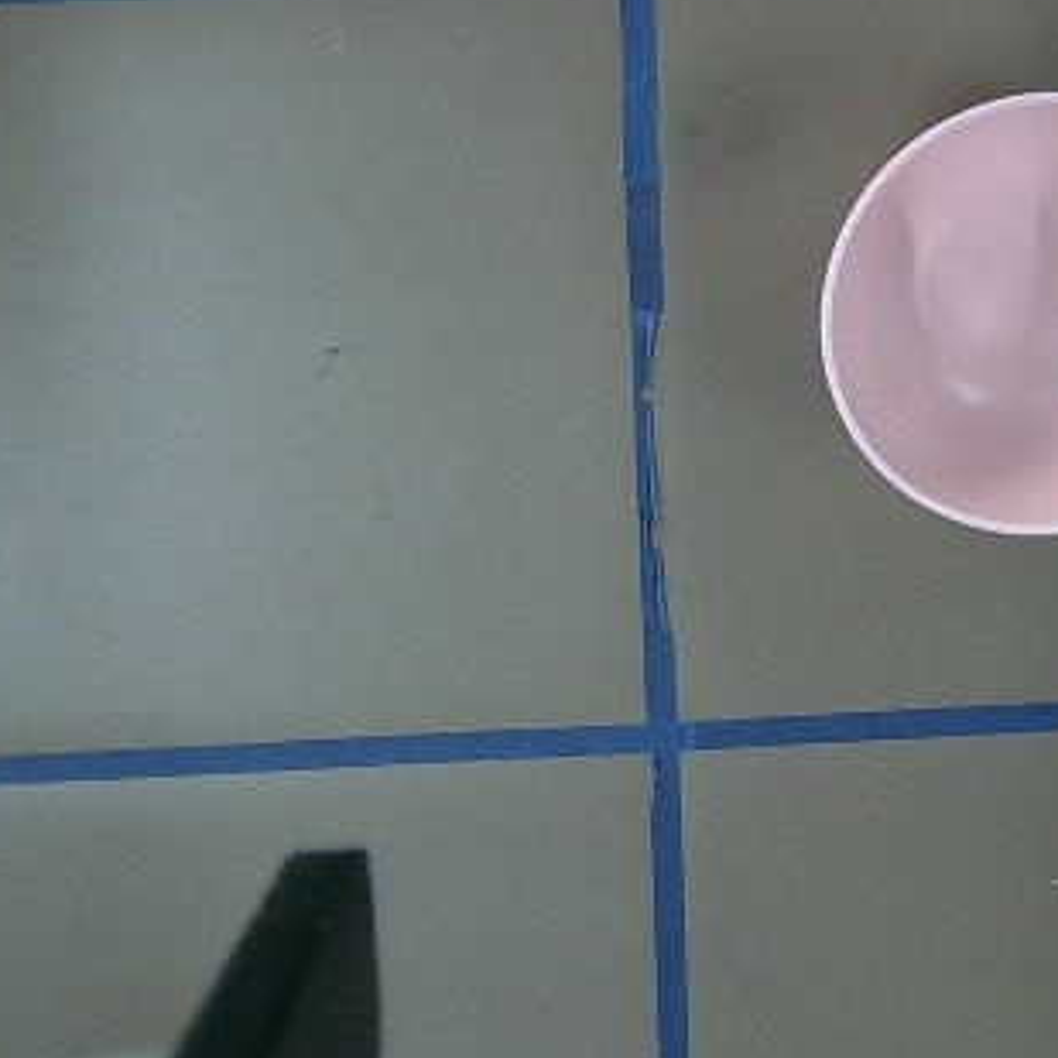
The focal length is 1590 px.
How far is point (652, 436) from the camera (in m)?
0.473
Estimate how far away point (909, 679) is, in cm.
49.4
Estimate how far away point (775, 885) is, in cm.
50.7
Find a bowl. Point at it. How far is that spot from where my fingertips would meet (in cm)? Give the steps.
Where the fingertips would meet: pixel (848, 879), depth: about 16.0 cm
Bowl: pixel (1046, 292), depth: about 46.6 cm
Forward = object depth - fingertip depth = 46.6 - 16.0 = 30.6 cm
Right of the fingertips: about 8.1 cm
Down from the fingertips: about -6.2 cm
Distance = sqrt(forward^2 + right^2 + down^2) = sqrt(30.6^2 + 8.1^2 + (-6.2)^2) = 32.3 cm
